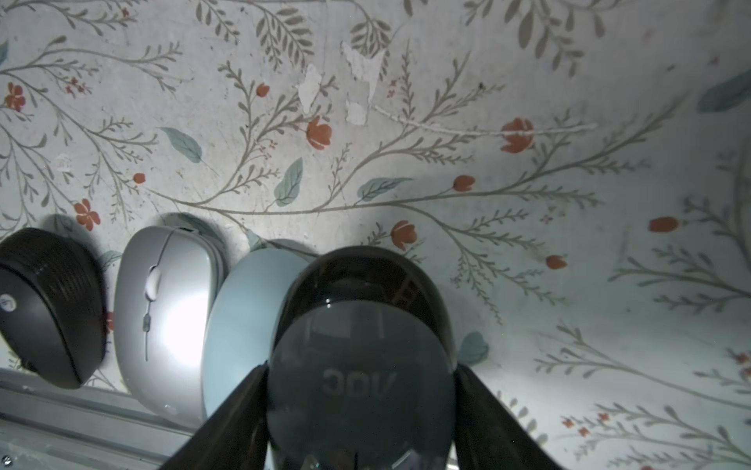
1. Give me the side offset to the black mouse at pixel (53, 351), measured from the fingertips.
left: 0.179 meters
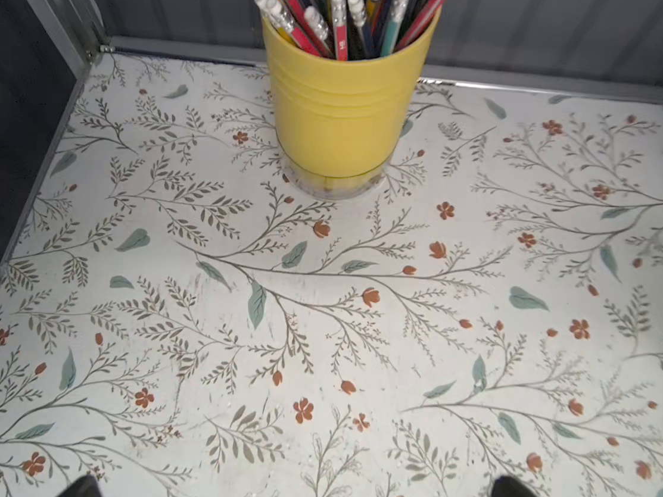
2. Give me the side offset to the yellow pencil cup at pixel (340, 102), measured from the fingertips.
right: 0.029 meters
